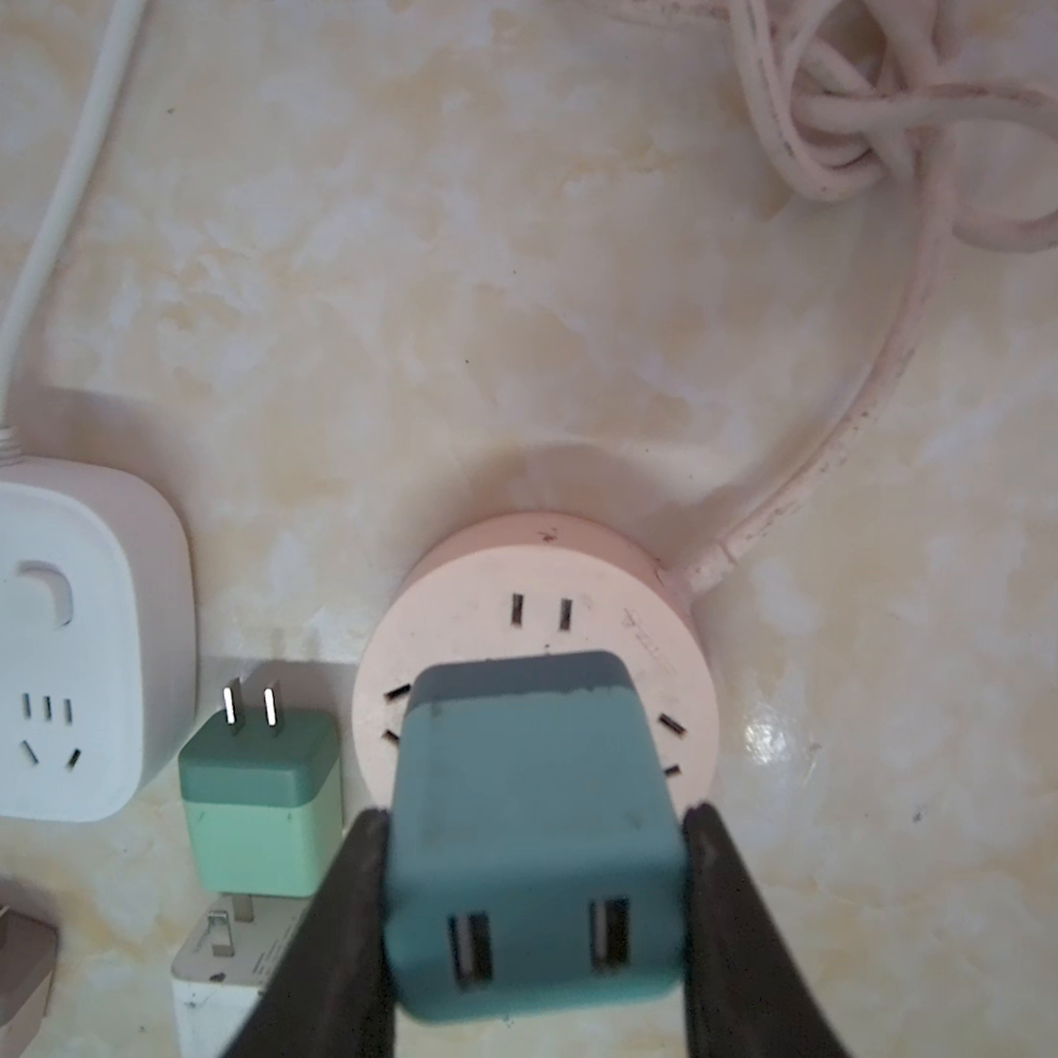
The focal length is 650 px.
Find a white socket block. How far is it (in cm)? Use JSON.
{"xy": [1, 584], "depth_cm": 17.8}
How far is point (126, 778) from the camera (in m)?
0.19
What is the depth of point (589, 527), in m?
0.18
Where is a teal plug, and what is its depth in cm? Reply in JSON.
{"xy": [536, 858], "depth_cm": 8.2}
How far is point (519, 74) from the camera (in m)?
0.17
